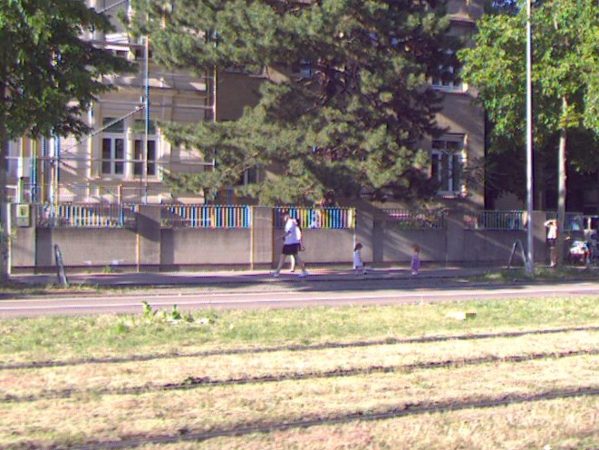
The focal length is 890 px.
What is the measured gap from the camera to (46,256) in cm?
2384

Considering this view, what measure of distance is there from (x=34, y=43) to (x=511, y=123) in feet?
52.9

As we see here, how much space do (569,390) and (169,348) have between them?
371 cm

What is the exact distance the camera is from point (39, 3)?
16.3 meters

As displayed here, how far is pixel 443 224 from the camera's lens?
95.7ft

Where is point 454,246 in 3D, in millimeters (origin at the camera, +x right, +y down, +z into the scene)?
(5067, 653, 29322)

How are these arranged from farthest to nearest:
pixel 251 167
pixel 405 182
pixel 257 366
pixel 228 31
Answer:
pixel 251 167 → pixel 405 182 → pixel 228 31 → pixel 257 366

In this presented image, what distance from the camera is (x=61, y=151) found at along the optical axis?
31744 millimetres

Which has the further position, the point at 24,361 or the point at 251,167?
the point at 251,167

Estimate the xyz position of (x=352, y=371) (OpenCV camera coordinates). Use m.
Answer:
(0.43, 1.15, 7.36)

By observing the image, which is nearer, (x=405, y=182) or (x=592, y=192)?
(x=405, y=182)

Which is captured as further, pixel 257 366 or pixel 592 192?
pixel 592 192

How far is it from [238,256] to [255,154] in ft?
19.7

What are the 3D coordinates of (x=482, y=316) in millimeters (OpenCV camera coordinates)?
(2450, 1166, 12002)

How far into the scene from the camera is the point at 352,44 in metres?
27.6

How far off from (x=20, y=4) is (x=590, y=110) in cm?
1504

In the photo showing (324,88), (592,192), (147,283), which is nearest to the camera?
(147,283)

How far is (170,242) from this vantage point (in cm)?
2530

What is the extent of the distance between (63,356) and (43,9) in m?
9.99

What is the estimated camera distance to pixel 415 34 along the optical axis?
2893 cm

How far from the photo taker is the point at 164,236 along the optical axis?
25.2 metres

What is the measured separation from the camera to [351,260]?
84.7ft

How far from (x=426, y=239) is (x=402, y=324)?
59.8 ft
